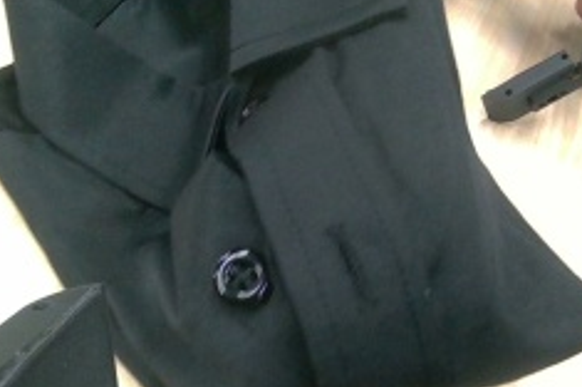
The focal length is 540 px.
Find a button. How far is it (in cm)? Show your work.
Location: (241, 274)
Endpoints: (214, 277), (268, 277)
Size in the image = 268 - 214 = 54 px
Physical size ≈ 1.0 cm
Depth = focal length * physical size / size in the image = 540 * 1.0 / 54 = 10.0 cm
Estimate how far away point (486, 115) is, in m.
0.265
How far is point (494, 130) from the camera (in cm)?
26.2
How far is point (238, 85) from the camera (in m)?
0.142
